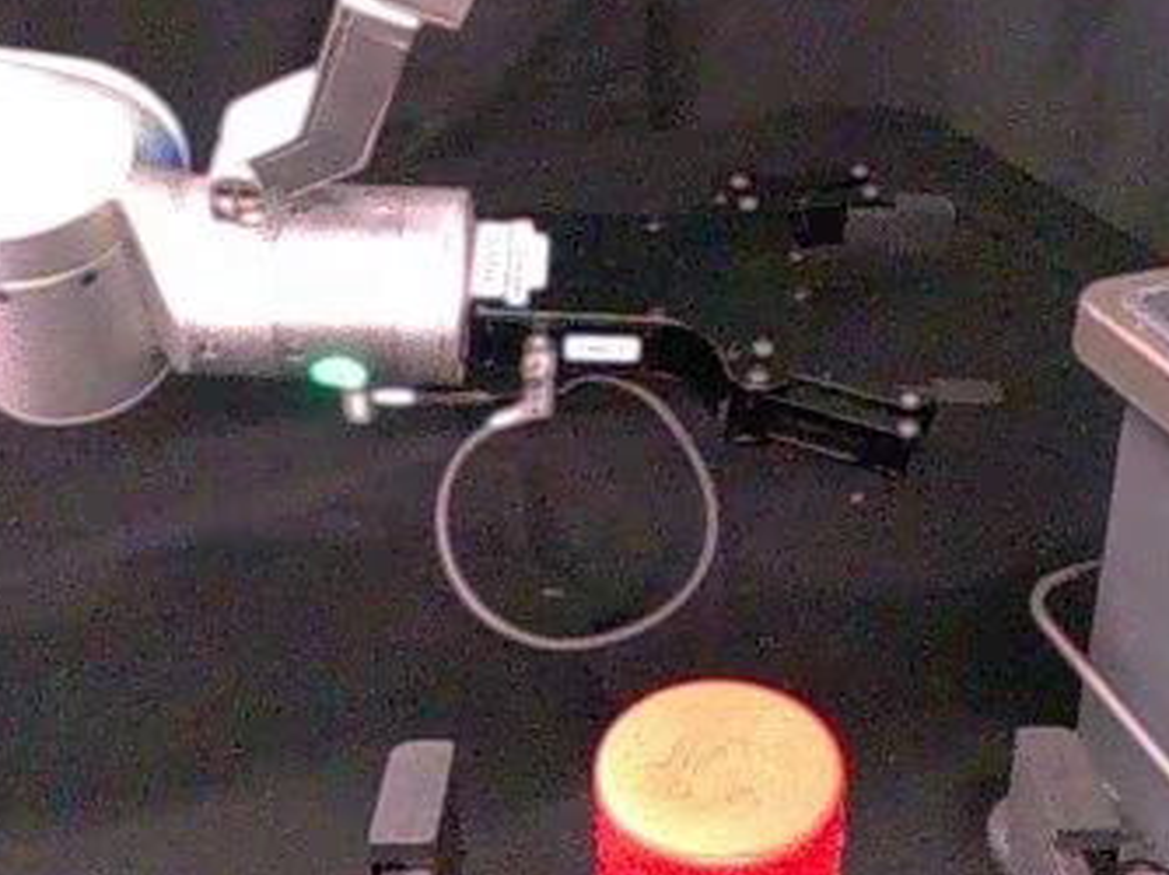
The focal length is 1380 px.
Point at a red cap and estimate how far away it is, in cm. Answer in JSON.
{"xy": [719, 827], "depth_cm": 15.0}
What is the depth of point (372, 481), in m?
0.51
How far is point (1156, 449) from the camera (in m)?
0.28
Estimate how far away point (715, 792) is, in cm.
15.5
